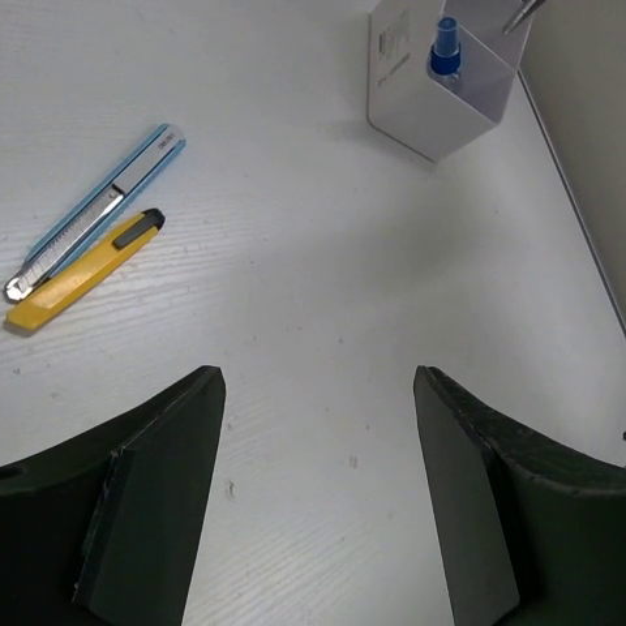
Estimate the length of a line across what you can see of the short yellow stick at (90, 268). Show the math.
Real span ≈ 10.0 cm
Endpoints: (15, 327), (160, 214)
Apparent span = √((160 − 15)² + (327 − 214)²) = 184 px
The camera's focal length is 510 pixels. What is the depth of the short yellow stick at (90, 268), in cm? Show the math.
Depth = focal length × real span ÷ apparent span = 510 × 10.0 ÷ 184 = 27.7 cm
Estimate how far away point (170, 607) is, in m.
0.101
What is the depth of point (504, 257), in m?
0.520
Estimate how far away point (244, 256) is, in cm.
33.2
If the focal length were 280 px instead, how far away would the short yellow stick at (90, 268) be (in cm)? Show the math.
Depth = focal length × real span ÷ apparent span = 280 × 10.0 ÷ 184 = 15.2 cm
